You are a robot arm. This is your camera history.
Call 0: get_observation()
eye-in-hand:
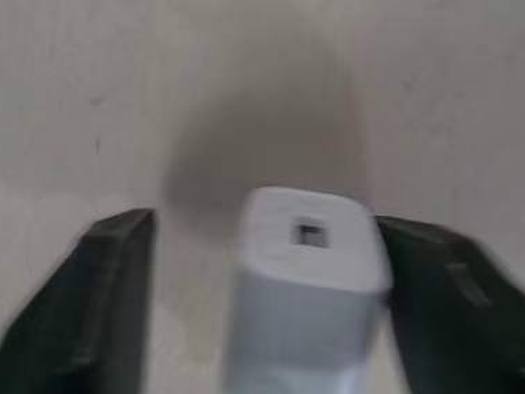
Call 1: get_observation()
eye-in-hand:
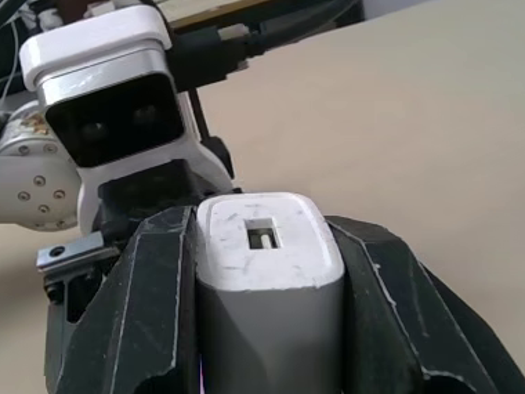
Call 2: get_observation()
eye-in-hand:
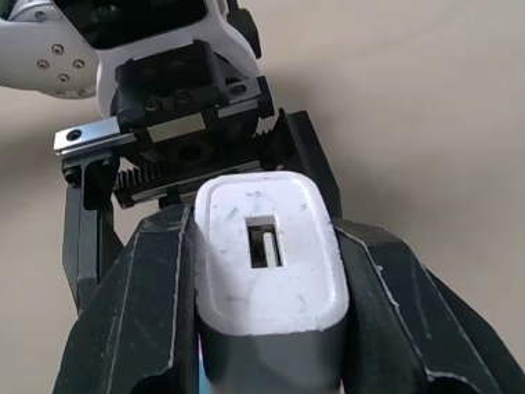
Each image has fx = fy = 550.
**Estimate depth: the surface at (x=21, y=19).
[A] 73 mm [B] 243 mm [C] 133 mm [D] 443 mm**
B

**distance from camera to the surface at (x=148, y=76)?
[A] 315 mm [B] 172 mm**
B

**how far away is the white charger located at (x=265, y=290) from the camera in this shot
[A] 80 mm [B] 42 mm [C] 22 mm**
A

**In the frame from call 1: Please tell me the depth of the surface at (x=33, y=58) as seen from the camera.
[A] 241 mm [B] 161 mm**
B

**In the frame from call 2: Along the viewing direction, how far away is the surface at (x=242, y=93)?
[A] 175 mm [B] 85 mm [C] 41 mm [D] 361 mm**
A

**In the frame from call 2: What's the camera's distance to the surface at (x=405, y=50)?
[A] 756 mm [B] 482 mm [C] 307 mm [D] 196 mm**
C

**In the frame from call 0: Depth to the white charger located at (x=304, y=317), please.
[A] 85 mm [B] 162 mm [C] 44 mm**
A

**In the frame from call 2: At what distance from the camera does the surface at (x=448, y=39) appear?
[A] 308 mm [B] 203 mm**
A

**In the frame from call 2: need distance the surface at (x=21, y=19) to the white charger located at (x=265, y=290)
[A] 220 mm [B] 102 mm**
A

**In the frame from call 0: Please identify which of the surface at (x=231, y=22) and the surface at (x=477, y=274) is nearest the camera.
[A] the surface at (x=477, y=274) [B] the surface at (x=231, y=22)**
A

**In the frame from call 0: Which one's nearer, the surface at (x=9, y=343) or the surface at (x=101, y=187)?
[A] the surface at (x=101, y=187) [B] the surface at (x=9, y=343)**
B

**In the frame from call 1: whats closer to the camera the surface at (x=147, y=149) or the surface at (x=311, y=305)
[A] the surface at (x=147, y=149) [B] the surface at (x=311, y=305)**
B

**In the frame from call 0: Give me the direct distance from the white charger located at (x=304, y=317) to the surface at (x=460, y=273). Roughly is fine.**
23 mm.

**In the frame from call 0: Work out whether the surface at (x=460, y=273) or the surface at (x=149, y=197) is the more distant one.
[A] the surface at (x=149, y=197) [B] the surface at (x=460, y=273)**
A

